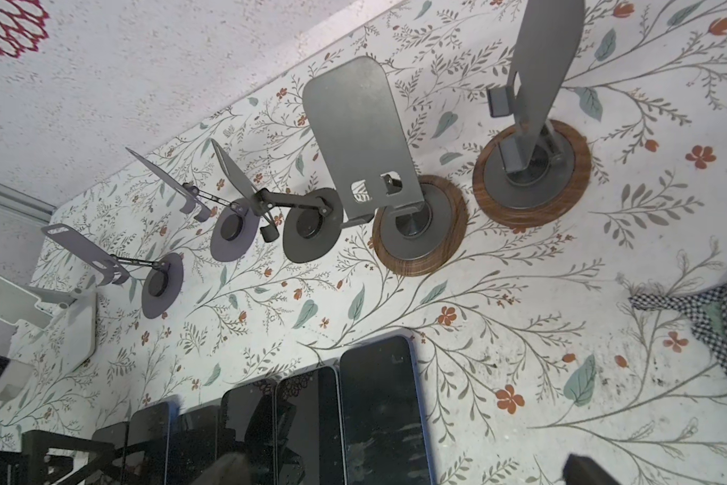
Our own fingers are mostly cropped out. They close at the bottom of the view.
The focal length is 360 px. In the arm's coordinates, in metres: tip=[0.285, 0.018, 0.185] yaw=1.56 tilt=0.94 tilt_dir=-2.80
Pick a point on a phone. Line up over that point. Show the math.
Phone: at (391, 483)
Spot straight below the gripper: (520, 452)
Gap right in the image ≈ -0.095 m
Gap up in the image ≈ -0.021 m
Image right, in the arm's axes = (cos(yaw), sin(yaw)) = (cos(1.56), sin(1.56)) = (0.011, 1.000)
Image up, in the arm's axes = (-sin(yaw), cos(yaw)) = (-1.000, 0.011)
Move = gap right * image right + gap up * image up = -0.095 * (0.011, 1.000) + (-0.021) * (-1.000, 0.011) = (0.020, -0.095) m
Goal = tip + move = (0.285, 0.018) + (0.020, -0.095) = (0.305, -0.077) m
Distance to move = sqrt(0.020^2 + (-0.095)^2) = 0.097 m
Already lined up (within 0.02 m)? 0.097 >= 0.02, so no
